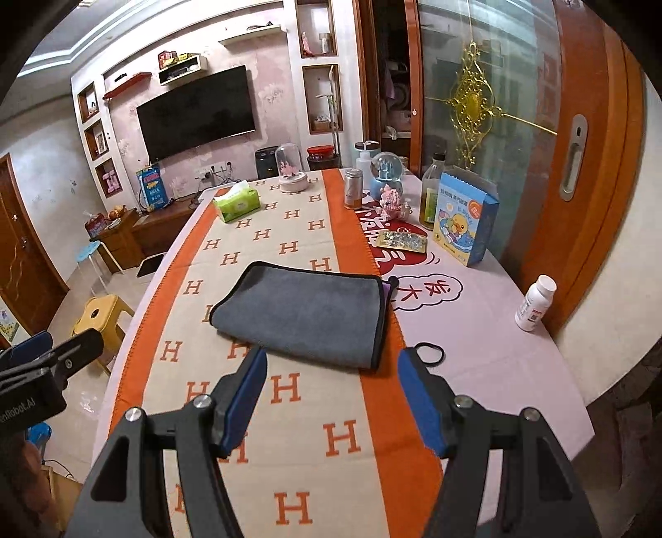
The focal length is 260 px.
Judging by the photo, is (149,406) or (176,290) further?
(176,290)

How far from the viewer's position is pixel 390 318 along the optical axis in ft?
1.372

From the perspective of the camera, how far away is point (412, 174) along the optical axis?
0.926 m

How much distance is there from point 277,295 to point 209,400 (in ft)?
1.281

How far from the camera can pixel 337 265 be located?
1.743 ft

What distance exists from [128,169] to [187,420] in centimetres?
286.6

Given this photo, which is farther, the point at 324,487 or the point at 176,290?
the point at 176,290

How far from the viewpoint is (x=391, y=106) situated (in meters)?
1.424

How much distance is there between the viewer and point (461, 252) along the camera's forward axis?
49.5 centimetres

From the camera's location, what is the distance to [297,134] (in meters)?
1.918

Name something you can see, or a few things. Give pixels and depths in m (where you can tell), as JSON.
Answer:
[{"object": "black hair tie", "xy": [428, 354]}, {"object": "white pill bottle", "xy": [536, 304], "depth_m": 0.319}, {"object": "green tissue box", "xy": [238, 203], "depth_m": 0.725}, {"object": "snow globe", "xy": [387, 172], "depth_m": 0.682}, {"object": "blue duck box", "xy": [466, 219], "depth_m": 0.451}]

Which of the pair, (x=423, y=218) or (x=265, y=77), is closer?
(x=423, y=218)

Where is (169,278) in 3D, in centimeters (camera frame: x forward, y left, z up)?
(55.5, 41.8, 1.3)

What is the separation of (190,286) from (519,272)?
764 mm

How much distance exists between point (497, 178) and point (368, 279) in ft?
1.429

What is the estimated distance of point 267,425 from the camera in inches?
11.75

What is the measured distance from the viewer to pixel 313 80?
1576 millimetres

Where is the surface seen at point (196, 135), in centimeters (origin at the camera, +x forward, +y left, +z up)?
(170.8, 118.6, 129.8)
